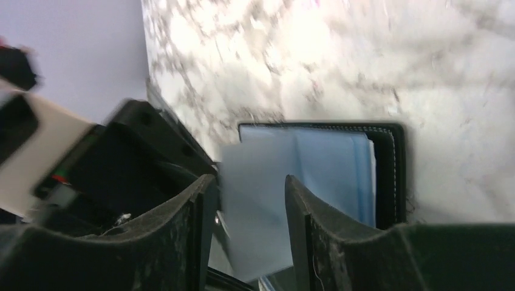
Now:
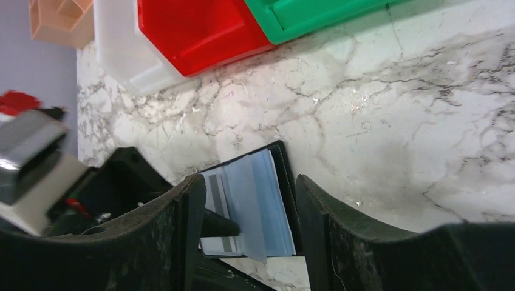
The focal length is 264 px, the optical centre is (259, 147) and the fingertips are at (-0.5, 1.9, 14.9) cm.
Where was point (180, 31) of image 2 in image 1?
out of view
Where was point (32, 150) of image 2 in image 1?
out of view
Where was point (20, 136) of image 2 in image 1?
out of view
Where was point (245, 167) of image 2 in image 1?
[318, 149]
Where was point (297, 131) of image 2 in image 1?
[448, 115]
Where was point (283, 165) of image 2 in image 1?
[394, 175]
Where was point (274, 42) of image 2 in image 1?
out of view
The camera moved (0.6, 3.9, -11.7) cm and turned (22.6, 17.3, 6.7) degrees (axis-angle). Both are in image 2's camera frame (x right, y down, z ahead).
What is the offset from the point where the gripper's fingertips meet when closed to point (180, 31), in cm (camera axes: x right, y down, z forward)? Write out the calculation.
In image 1: out of view, so can't triangulate
Depth by eye: about 27.4 cm
Right of the camera = (x - centre x) * depth / focal length = (180 - 259) * 27.4 / 264 = -8.2 cm
Down from the camera = (y - centre y) * depth / focal length = (31 - 147) * 27.4 / 264 = -12.0 cm
Offset = (right, down, depth) - fingertips = (-8.2, -12.0, 27.4) - (-0.5, 1.9, 14.9) = (-7.7, -13.9, 12.5) cm
Between the fingers? no
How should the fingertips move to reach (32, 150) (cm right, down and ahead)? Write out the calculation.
In image 1: out of view, so can't triangulate
Depth by eye: about 13.7 cm
Right of the camera = (x - centre x) * depth / focal length = (32 - 259) * 13.7 / 264 = -11.8 cm
Down from the camera = (y - centre y) * depth / focal length = (150 - 147) * 13.7 / 264 = 0.2 cm
Offset = (right, down, depth) - fingertips = (-11.8, 0.2, 13.7) - (-0.5, 1.9, 14.9) = (-11.3, -1.7, -1.2) cm
Between the fingers? no
